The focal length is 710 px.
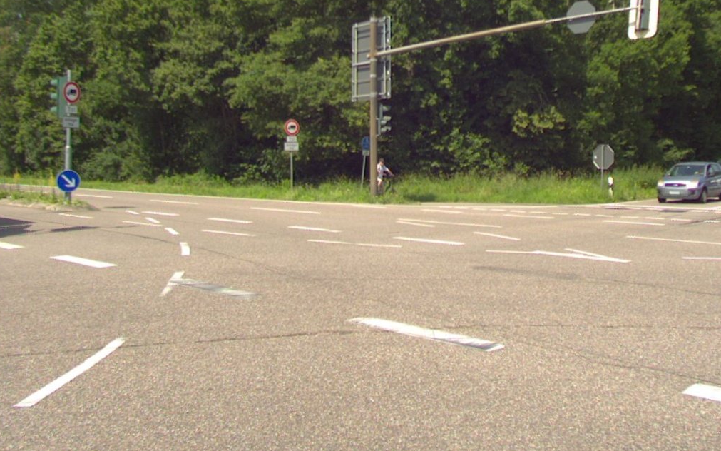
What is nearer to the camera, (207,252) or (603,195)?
(207,252)

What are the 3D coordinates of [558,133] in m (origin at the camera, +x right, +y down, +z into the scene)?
(10.60, -4.78, 37.30)

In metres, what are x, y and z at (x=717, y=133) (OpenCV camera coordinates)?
(24.99, -6.16, 48.26)

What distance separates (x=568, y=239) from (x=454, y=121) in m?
22.5

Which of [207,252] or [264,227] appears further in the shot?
[264,227]

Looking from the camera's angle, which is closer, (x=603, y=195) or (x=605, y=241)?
(x=605, y=241)

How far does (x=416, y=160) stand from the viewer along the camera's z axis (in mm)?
36592

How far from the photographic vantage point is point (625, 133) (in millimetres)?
45655

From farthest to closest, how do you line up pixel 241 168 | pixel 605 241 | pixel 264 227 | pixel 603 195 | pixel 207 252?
1. pixel 241 168
2. pixel 603 195
3. pixel 264 227
4. pixel 605 241
5. pixel 207 252

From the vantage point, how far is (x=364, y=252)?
10.9 meters

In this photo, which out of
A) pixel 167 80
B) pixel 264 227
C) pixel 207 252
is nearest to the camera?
pixel 207 252

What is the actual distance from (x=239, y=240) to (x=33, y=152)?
156 feet

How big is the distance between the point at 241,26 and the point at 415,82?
39.8 feet

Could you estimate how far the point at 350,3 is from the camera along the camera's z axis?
33413 mm

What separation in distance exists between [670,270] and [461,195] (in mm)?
19269

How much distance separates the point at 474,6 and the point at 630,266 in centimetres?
2552

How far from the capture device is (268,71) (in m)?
33.6

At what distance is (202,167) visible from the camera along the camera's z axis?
143 feet

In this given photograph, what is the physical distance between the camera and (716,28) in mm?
43648

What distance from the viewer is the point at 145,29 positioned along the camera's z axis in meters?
41.6

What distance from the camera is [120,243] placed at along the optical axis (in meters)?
11.8

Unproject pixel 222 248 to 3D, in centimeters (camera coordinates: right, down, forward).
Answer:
(-208, 33, 1102)

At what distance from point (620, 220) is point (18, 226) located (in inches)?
563
